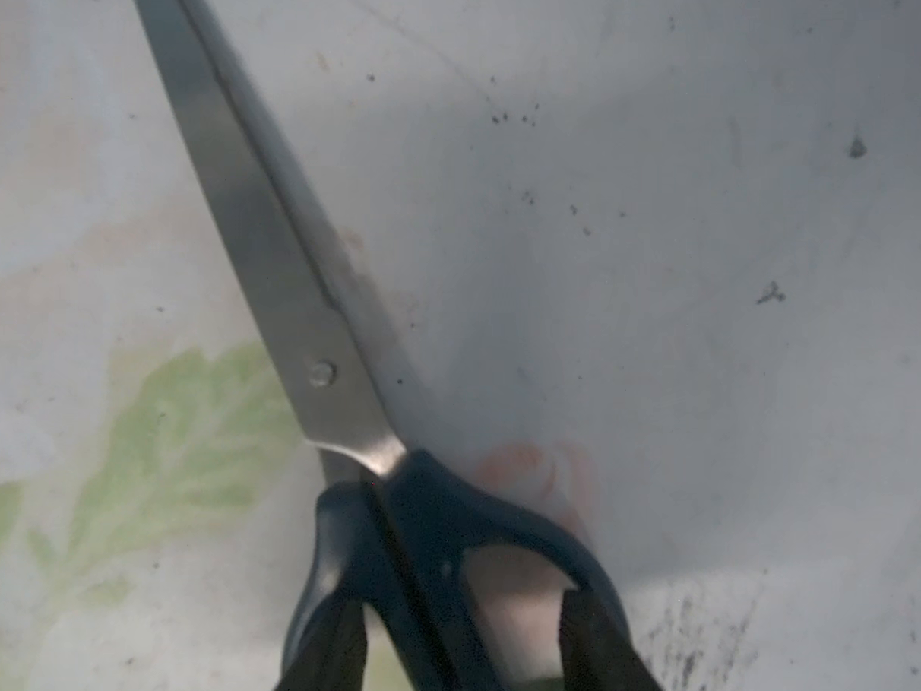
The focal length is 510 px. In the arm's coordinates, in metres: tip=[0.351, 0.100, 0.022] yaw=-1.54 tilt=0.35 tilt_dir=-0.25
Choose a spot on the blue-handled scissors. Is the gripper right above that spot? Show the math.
Blue-handled scissors: at (266, 204)
Going straight down, the gripper lands at: (453, 613)
Gap right in the image ≈ -0.034 m
Gap up in the image ≈ 0.070 m
Image right, in the arm's axes = (cos(yaw), sin(yaw)) = (cos(-1.54), sin(-1.54)) = (0.031, -1.000)
Image up, in the arm's axes = (-sin(yaw), cos(yaw)) = (1.000, 0.031)
Move = gap right × image right + gap up × image up = -0.034 × (0.031, -1.000) + 0.070 × (1.000, 0.031) = (0.069, 0.036) m
Target = tip + move = (0.351, 0.100) + (0.069, 0.036) = (0.420, 0.136) m
Length of the move = √(0.069² + 0.036²) = 0.078 m
Lined up (within 0.02 m)? 0.078 ≥ 0.02, so no
